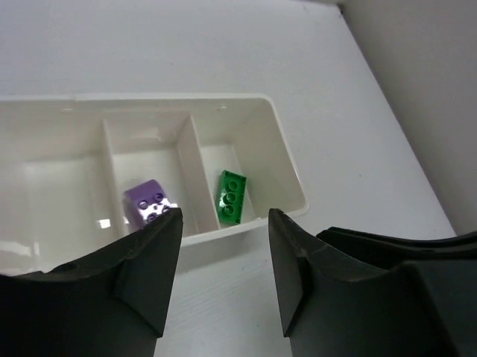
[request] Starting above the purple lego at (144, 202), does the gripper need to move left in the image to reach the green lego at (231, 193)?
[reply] No
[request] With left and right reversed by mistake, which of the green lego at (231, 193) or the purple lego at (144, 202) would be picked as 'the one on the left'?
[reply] The green lego
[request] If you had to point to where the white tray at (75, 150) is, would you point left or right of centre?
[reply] Left
